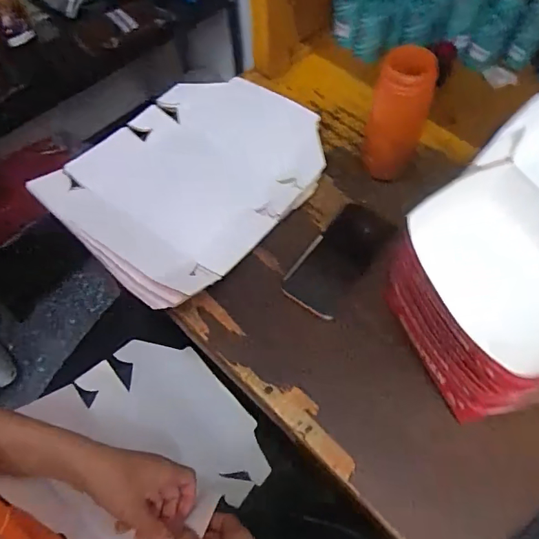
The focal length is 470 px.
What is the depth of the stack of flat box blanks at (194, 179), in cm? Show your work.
Edge pixels: (92, 255), (312, 112)
Physical span: about 37.1 cm
Span in the image = sqrt((312 - 92)^2 + (255 - 112)^2) = 262 px
Distance from the camera = focal length * physical span / span in the image = 470 * 37.1 / 262 = 66.6 cm
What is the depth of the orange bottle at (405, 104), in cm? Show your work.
Edge pixels: (417, 45), (379, 180)
Physical span: about 18.4 cm
Span in the image = sqrt((417 - 379)^2 + (180 - 45)^2) = 140 px
Distance from the camera = focal length * physical span / span in the image = 470 * 18.4 / 140 = 61.8 cm
